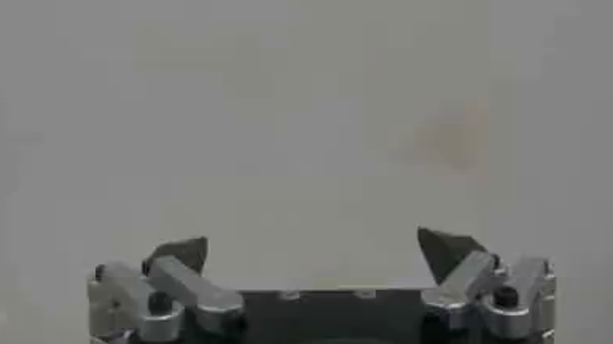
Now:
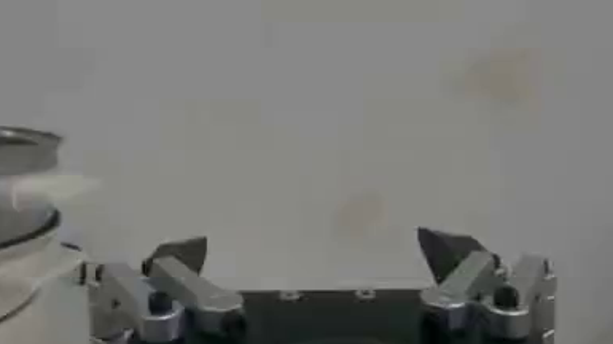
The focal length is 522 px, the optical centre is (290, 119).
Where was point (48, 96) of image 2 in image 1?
out of view
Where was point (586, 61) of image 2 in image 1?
[534, 114]
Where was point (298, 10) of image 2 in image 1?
[231, 81]
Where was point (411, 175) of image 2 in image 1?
[366, 250]
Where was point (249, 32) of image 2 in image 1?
[179, 108]
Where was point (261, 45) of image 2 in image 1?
[194, 121]
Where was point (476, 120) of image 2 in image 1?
[429, 184]
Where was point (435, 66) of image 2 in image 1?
[380, 130]
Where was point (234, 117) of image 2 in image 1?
[170, 201]
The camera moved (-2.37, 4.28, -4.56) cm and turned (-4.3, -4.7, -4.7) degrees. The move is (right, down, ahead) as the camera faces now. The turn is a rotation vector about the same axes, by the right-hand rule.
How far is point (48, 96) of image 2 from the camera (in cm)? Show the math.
Match in image 1: out of view, so can't triangulate
Depth: about 70.9 cm
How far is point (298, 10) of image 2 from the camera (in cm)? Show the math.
Match in image 1: (231, 81)
Lens distortion: small
Without the rotation = (231, 81) rotated by (4.3, 4.7, 4.7) degrees = (279, 39)
Parallax in y = 39 - 10 = 29 px
Pixels from centre = 39 - 119 = -80 px
Depth = (focal length * move down - pixels from centre * move ahead) / parallax = (522 * 4.28 - (-80) * (-4.56)) / 29 = (2234.16 - 364.8) / 29 = 1869.36 / 29 = 64.5 cm
